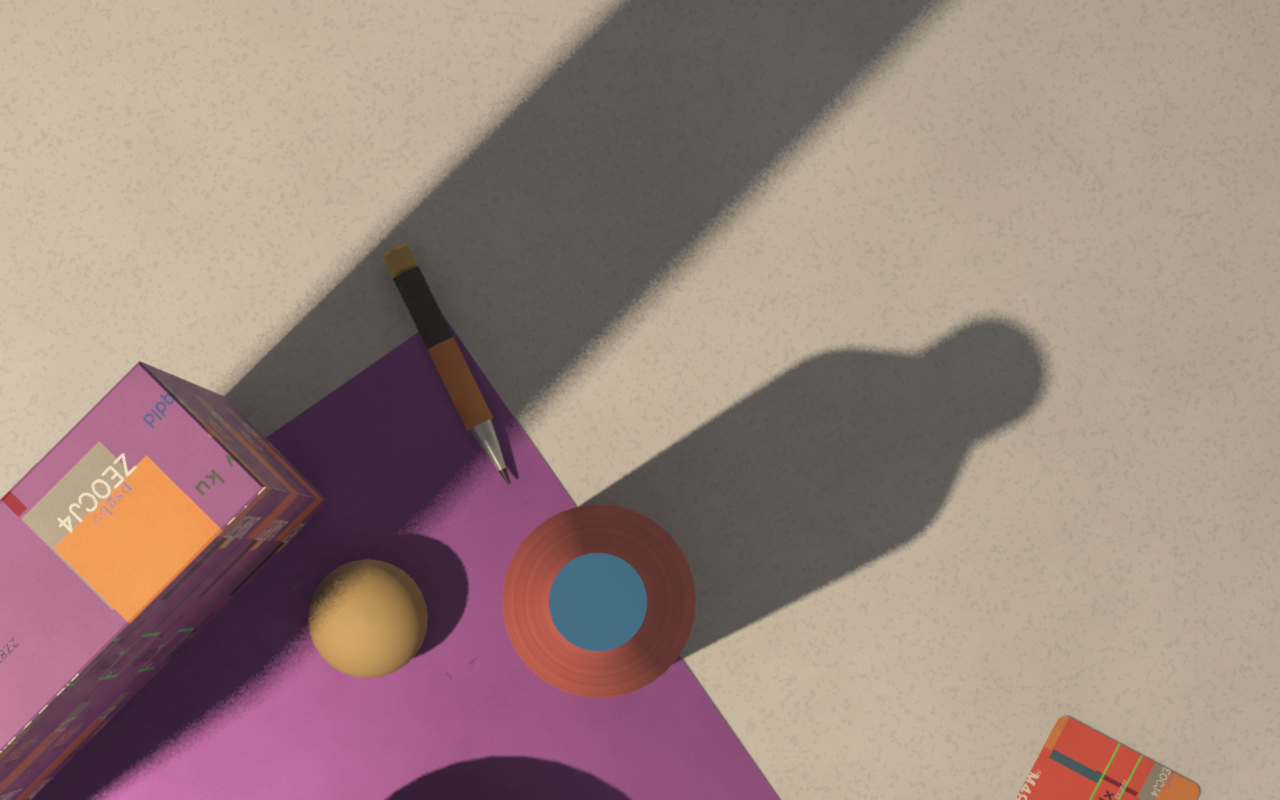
How far back from the lens is the pen at (444, 352)? Answer in a sentence.
It's 173 cm away.
What's the straight distance from the ball at (367, 618) over to pixel (106, 566)? Answer in a sentence.
It's about 26 cm.
Need depth of pixel (195, 623) from the camera. Tell me briefly.
Around 169 cm.
Camera-to-ball at (367, 618) range? Tell me briefly.
170 cm from the camera.
How much distance lies between the bottle at (599, 601) and pixel (497, 453), point to point? Answer in a sentence.
My estimate is 18 cm.
Checking: how far is pixel (637, 183) from pixel (195, 623)? Tell me briefly.
About 21 cm, straight-line.
